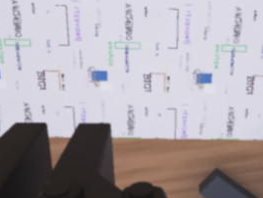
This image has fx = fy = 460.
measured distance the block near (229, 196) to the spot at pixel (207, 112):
8.4 centimeters
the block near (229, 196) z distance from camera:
41.9 centimeters
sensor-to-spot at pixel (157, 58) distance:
38.6 centimeters
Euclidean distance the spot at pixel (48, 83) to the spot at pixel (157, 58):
9.5 centimeters
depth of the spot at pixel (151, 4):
36.8 centimeters
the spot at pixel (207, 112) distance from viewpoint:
40.2 centimeters
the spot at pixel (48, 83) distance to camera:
40.5 centimeters
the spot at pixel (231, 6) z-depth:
36.1 centimeters
